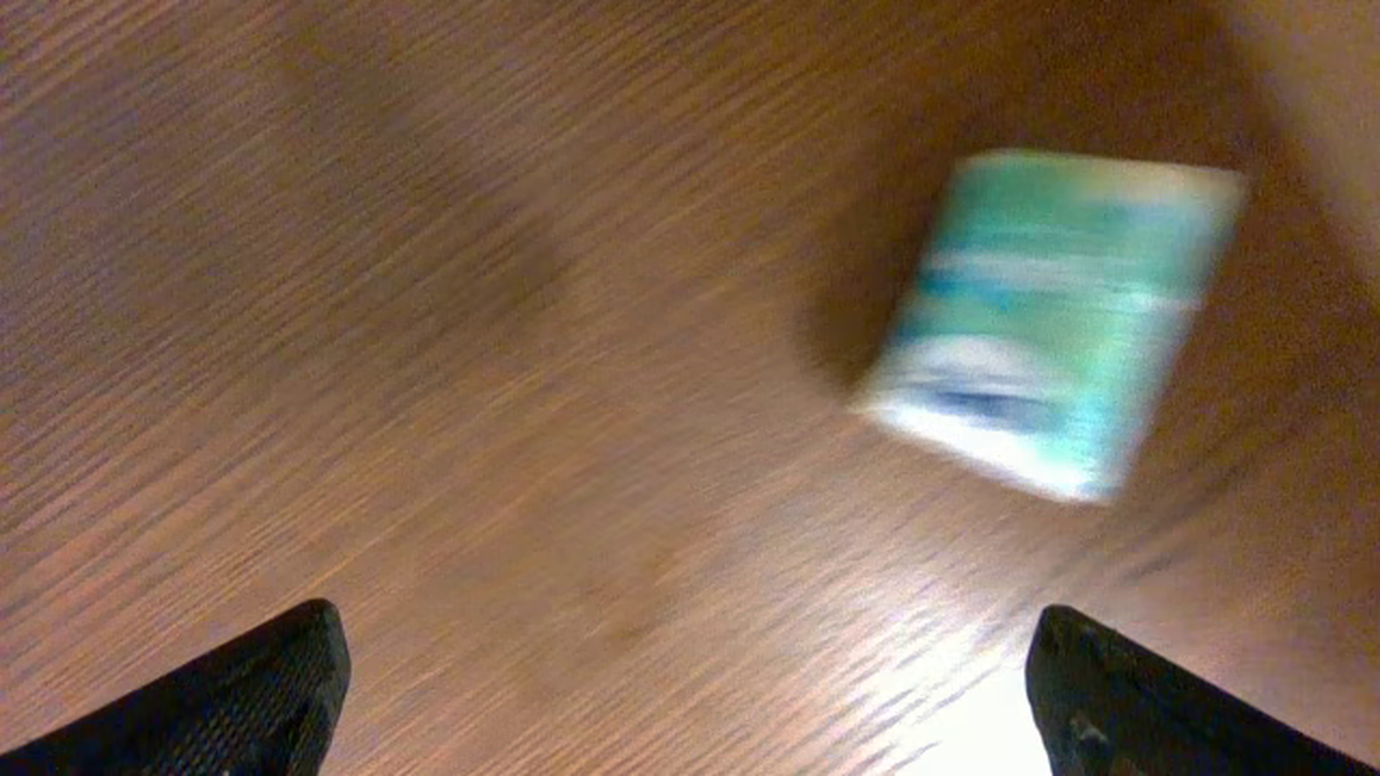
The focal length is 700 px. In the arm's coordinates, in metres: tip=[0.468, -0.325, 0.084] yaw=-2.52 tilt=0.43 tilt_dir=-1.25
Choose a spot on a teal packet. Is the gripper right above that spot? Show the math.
Teal packet: pixel (1059, 324)
Where the gripper would land: (636, 508)
Gap right in the image ≈ 0.099 m
Gap up in the image ≈ 0.049 m
Image right, in the arm's axes = (cos(yaw), sin(yaw)) = (cos(-2.52), sin(-2.52)) = (-0.813, -0.582)
Image up, in the arm's axes = (-sin(yaw), cos(yaw)) = (0.582, -0.813)
Move = gap right · image right + gap up · image up = 0.099 · (-0.813, -0.582) + 0.049 · (0.582, -0.813) = (-0.052, -0.097) m
Target = tip + move = (0.468, -0.325) + (-0.052, -0.097) = (0.416, -0.422) m
Length of the move = √((-0.052)² + (-0.097)²) = 0.110 m
Lined up (within 0.02 m)? 0.110 ≥ 0.02, so no
